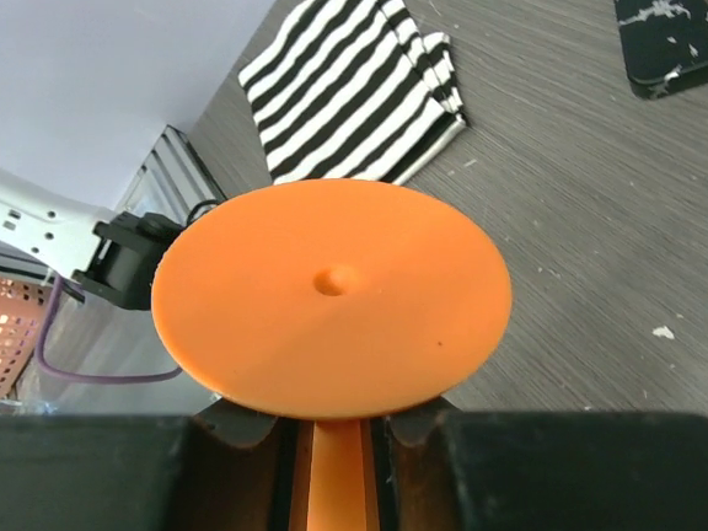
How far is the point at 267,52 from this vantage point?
1.934ft

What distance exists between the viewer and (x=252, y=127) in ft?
1.904

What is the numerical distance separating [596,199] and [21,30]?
63.2cm

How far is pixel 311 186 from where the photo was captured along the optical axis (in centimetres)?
12.4

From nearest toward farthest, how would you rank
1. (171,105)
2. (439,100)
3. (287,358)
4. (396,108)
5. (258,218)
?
1. (287,358)
2. (258,218)
3. (439,100)
4. (396,108)
5. (171,105)

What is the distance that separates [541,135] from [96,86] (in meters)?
0.565

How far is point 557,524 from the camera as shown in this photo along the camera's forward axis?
2.9 centimetres

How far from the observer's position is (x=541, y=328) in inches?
12.74

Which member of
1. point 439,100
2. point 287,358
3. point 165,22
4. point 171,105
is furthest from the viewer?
point 171,105

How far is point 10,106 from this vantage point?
590 mm

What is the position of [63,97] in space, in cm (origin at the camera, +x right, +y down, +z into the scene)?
(-37.5, -21.7, 61.6)

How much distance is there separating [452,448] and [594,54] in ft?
1.281

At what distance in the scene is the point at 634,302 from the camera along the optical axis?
295mm

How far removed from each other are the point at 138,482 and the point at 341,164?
446 millimetres

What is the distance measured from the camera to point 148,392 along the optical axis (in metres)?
0.580

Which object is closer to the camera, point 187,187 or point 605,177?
point 605,177

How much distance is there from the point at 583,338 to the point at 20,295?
819 mm

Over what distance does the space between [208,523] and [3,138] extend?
736 mm

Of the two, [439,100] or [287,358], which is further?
[439,100]

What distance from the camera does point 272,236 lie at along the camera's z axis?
0.109 metres

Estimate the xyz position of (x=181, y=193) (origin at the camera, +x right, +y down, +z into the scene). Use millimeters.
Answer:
(-231, -96, 641)

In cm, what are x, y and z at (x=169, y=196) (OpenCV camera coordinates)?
(-25.5, -9.5, 66.1)

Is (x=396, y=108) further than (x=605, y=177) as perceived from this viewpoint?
Yes
